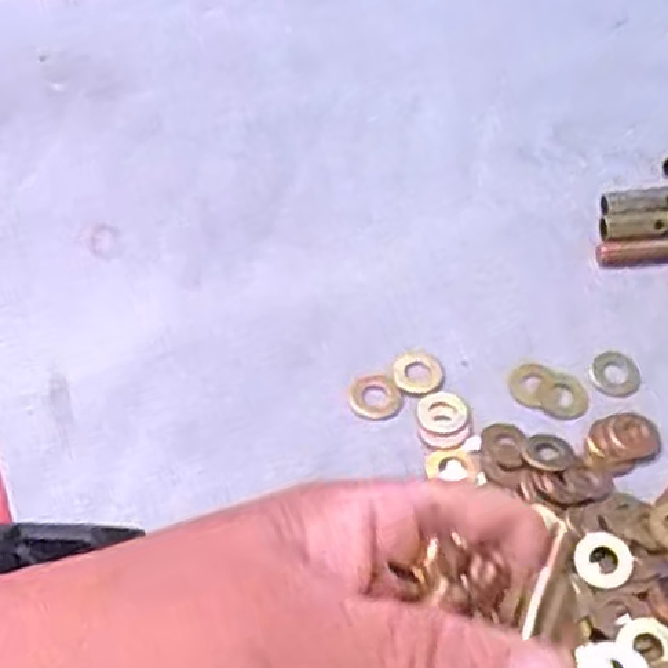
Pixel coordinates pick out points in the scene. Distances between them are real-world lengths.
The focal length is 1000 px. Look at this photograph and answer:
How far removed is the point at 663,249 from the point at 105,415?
19.9 cm

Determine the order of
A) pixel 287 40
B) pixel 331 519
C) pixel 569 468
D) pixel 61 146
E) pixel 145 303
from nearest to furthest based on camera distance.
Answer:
pixel 331 519
pixel 569 468
pixel 145 303
pixel 61 146
pixel 287 40

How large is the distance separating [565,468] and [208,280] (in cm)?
13.2

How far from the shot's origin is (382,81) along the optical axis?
1.339 feet

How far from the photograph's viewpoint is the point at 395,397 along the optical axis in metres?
0.318

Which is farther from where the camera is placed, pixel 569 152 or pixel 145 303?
pixel 569 152

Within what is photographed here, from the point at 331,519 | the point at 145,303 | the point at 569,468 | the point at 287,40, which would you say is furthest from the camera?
the point at 287,40

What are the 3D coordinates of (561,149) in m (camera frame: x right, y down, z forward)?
(0.090, -0.073, 0.391)

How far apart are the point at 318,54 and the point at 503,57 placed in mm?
78

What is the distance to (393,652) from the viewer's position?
18.4cm

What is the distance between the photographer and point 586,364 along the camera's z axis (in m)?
0.327

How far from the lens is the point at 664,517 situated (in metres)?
0.290

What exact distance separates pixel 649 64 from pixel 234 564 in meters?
0.320

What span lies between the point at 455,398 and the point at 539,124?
140mm

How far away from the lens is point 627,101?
41.0cm

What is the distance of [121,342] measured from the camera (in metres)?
0.323

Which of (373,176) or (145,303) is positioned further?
(373,176)

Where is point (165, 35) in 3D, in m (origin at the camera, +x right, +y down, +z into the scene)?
(-0.066, -0.119, 0.408)

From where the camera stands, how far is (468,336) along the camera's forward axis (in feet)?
1.092

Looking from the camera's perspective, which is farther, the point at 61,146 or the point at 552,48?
the point at 552,48

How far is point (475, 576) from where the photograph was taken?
0.690ft

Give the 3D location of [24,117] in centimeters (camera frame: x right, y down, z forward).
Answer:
(-11.5, -8.1, 38.8)
